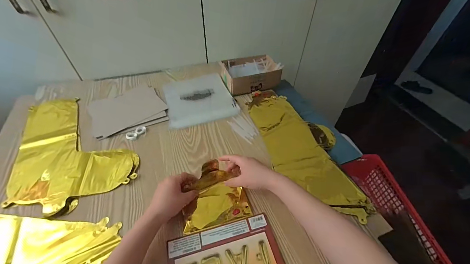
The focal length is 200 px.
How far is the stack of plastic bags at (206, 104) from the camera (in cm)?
66.1
